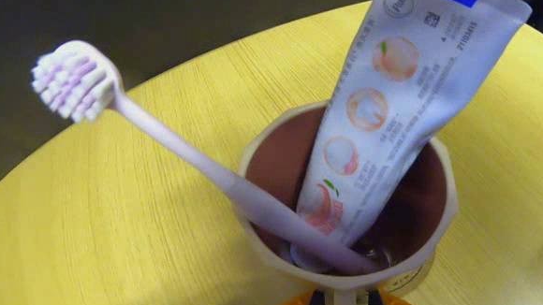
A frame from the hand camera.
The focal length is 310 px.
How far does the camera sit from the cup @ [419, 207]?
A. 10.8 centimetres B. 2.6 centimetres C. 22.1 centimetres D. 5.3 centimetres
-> A. 10.8 centimetres
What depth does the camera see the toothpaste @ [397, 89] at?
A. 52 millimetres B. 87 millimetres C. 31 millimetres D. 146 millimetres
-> B. 87 millimetres
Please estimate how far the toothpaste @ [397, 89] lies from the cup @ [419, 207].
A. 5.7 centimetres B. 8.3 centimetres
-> A. 5.7 centimetres
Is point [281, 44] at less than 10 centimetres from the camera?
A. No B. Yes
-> A. No
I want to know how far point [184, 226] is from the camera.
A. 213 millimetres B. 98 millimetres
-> A. 213 millimetres
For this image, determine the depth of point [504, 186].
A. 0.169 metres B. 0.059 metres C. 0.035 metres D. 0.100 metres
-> A. 0.169 metres
